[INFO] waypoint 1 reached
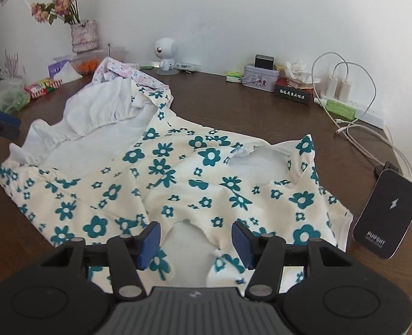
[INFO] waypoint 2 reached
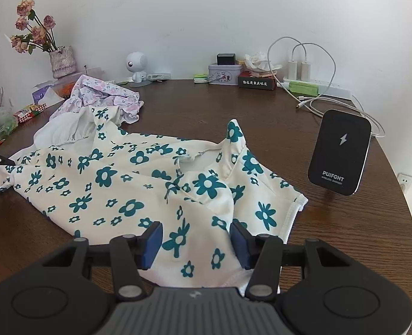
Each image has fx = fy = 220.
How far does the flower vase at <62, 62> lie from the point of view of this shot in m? 0.846
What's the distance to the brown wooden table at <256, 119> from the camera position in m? 0.433
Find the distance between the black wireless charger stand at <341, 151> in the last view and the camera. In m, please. 0.211
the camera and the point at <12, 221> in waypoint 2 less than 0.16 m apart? no
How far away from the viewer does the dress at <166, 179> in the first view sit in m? 0.279
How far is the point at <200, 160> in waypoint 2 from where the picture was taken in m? 0.305
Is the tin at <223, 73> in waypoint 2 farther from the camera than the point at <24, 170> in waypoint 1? yes
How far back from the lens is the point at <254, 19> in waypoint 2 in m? 0.584
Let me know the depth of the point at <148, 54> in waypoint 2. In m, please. 0.788
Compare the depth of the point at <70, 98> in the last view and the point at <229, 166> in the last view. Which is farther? point at <70, 98> in the last view
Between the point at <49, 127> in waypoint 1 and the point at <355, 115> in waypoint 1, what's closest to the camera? point at <49, 127> in waypoint 1
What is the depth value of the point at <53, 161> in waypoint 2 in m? 0.318
